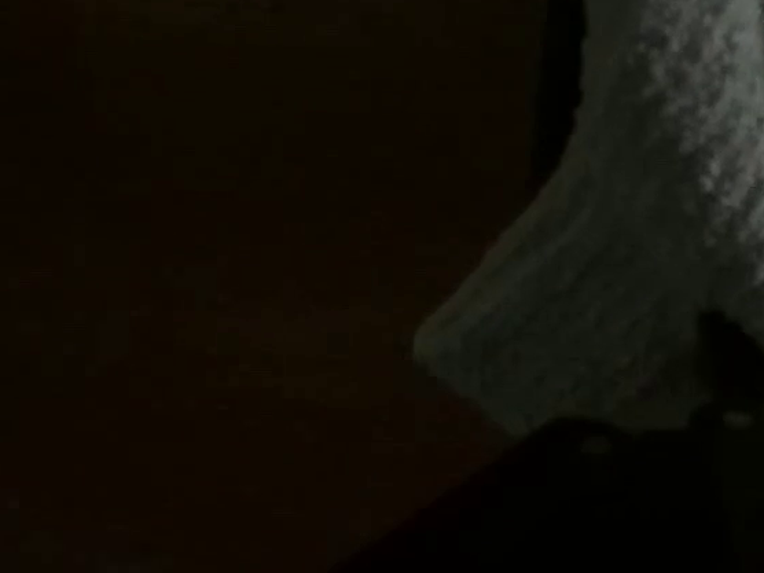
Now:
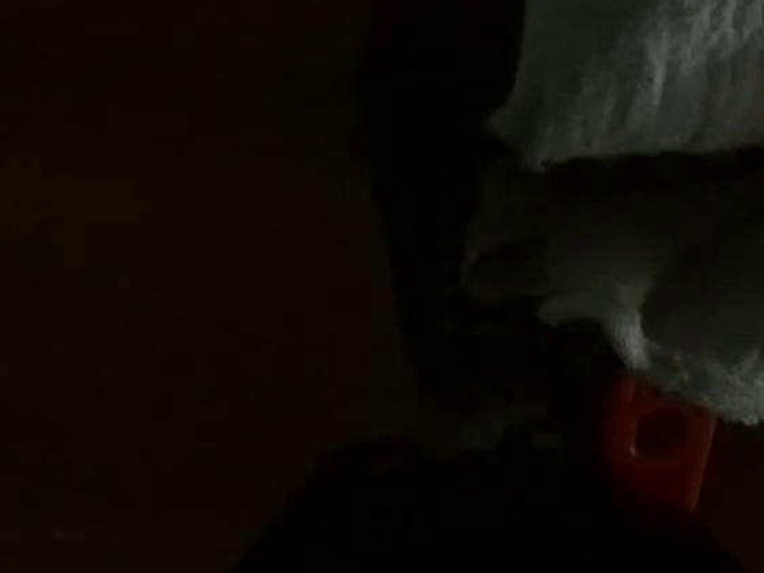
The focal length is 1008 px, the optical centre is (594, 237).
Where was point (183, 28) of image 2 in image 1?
[499, 149]
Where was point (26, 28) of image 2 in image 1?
[368, 169]
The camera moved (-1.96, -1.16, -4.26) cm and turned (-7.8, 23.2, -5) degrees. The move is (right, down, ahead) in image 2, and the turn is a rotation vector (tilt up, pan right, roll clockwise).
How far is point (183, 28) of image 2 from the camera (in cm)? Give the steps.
In image 1: (499, 149)
Lens distortion: small
Corrected for the turn = (499, 149) rotated by (7.8, -23.2, 5) degrees = (53, -44)
Shift in x = 53 - 183 = -130 px
Pixels from centre = 53 - 594 = -541 px
Depth = (focal length * move right - pixels from centre * move ahead) / shift = (1008 * (-1.96) - (-541) * (-4.26)) / (-130) = (-1975.68 - 2304.66) / (-130) = -4280.34 / (-130) = 32.9 cm
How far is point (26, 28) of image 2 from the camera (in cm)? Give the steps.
In image 1: (368, 169)
Lens distortion: small
Corrected for the turn = (368, 169) rotated by (7.8, -23.2, 5) degrees = (-130, -46)
Shift in x = -130 - 26 = -156 px
Pixels from centre = -130 - 594 = -724 px
Depth = (focal length * move right - pixels from centre * move ahead) / shift = (1008 * (-1.96) - (-724) * (-4.26)) / (-156) = (-1975.68 - 3084.24) / (-156) = -5059.92 / (-156) = 32.4 cm
